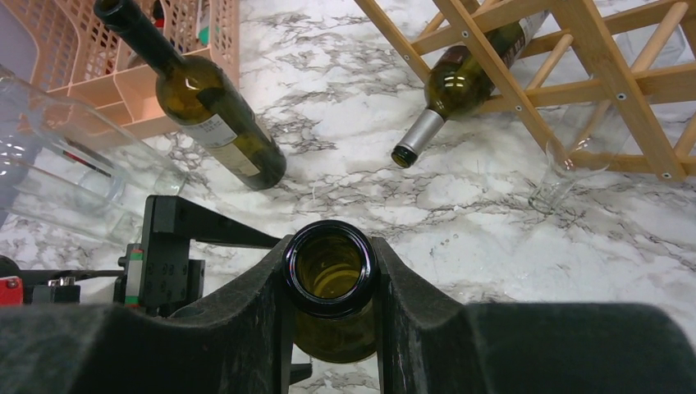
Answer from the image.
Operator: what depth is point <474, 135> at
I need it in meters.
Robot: 0.487 m.
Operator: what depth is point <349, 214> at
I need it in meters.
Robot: 0.480 m.
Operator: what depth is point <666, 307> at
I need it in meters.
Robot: 0.372 m.
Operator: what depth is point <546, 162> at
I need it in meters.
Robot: 0.454 m.
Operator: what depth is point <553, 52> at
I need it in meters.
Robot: 0.406 m.
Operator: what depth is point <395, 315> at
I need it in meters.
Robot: 0.081 m.
